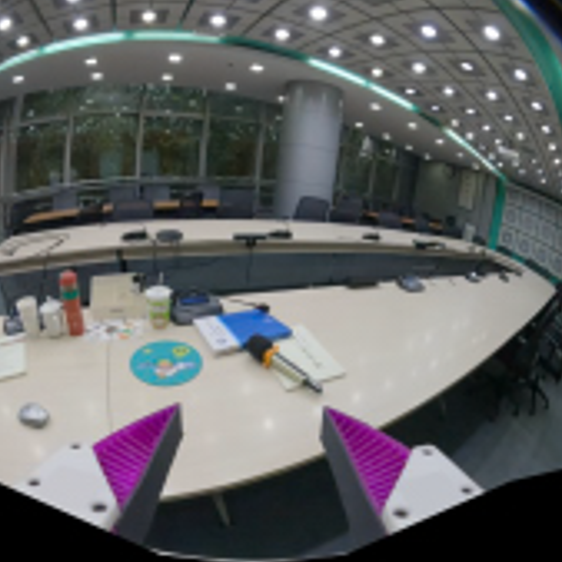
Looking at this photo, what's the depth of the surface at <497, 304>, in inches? 72.6in.
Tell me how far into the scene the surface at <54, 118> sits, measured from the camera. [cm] 331.7cm.
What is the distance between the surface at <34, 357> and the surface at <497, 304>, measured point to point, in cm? 280.7cm.
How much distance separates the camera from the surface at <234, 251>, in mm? 2296mm.
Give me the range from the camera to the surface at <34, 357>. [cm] 64.9cm.
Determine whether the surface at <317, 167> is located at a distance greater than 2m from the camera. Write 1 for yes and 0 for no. 1
